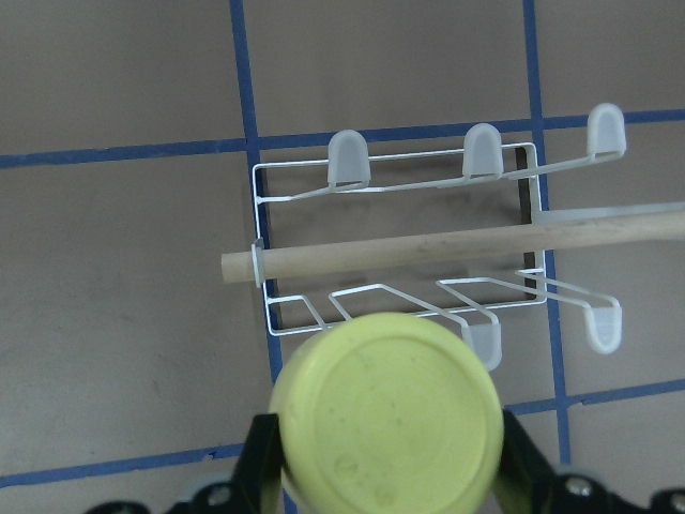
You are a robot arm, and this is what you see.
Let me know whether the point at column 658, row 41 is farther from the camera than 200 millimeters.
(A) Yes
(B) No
A
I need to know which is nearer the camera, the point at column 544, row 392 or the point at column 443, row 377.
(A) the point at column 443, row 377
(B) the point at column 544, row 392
A
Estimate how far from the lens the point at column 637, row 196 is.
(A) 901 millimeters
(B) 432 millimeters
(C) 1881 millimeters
B
